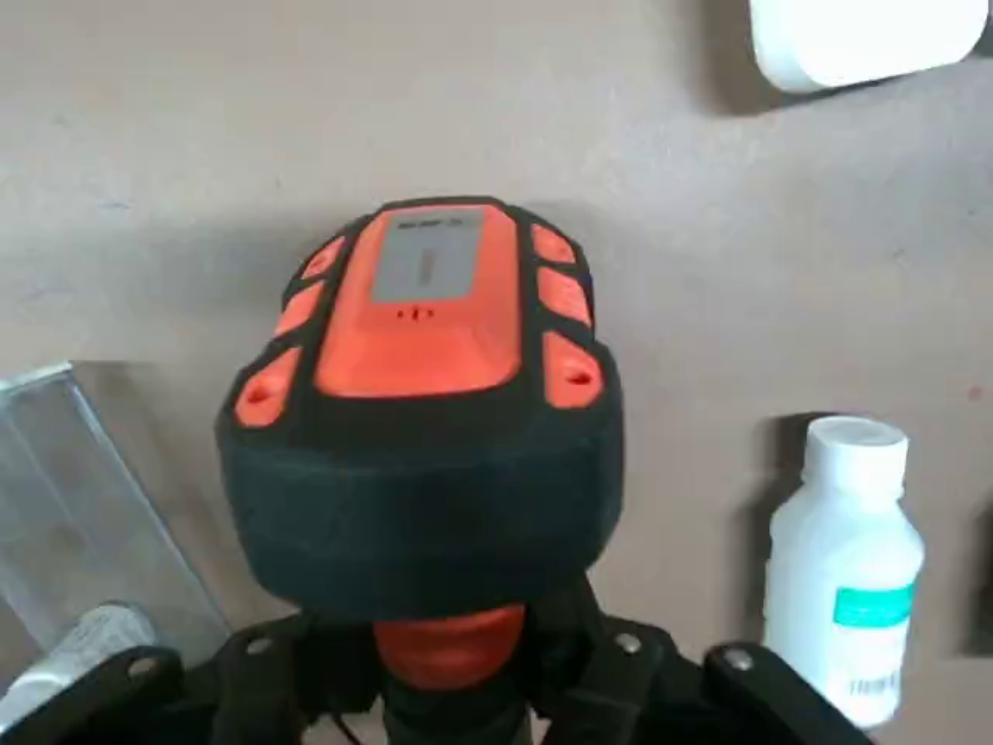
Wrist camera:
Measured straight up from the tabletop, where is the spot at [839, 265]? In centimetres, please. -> 0.0cm
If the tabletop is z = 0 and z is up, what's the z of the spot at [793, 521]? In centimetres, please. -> 2.3cm
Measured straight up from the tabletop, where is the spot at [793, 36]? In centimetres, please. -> 2.9cm
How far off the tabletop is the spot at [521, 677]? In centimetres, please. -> 10.5cm
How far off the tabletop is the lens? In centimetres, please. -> 20.2cm
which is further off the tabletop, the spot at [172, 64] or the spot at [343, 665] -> the spot at [343, 665]
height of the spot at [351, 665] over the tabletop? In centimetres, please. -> 10.7cm
